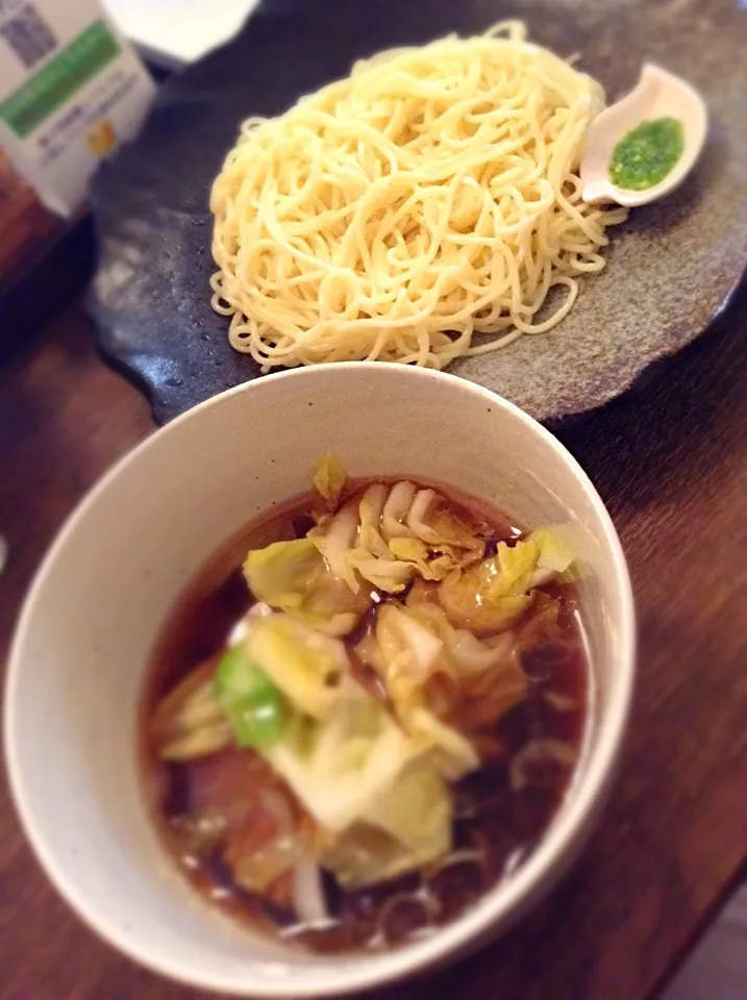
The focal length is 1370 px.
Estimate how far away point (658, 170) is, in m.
0.451
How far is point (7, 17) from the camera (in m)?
0.465
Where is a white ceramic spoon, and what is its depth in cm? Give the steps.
Pixel: (627, 119)
Edges: (587, 201), (688, 83)
Size in the image = sqrt((688 - 587)^2 + (201 - 83)^2) = 155 px
Actual size ≈ 5.3 cm
Distance = focal length * actual size / size in the image = 1370 * 5.3 / 155 = 46.8 cm
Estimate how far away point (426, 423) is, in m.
0.329
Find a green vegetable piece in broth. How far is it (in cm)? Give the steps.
Pixel: (248, 699)
Edges: (228, 650), (268, 746)
Size in the image = sqrt((268 - 228)^2 + (746 - 650)^2) = 104 px
Actual size ≈ 2.2 cm
Distance = focal length * actual size / size in the image = 1370 * 2.2 / 104 = 29.0 cm
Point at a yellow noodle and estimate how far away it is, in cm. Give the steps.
Pixel: (411, 208)
Edges: (214, 299), (601, 108)
Size in the image = sqrt((601 - 214)^2 + (299 - 108)^2) = 432 px
Actual size ≈ 15.1 cm
Distance = focal length * actual size / size in the image = 1370 * 15.1 / 432 = 47.9 cm
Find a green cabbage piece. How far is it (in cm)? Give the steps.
Pixel: (304, 585)
Edges: (248, 553), (357, 618)
Size in the image = sqrt((357 - 248)^2 + (618 - 553)^2) = 127 px
Actual size ≈ 3.1 cm
Distance = focal length * actual size / size in the image = 1370 * 3.1 / 127 = 33.4 cm
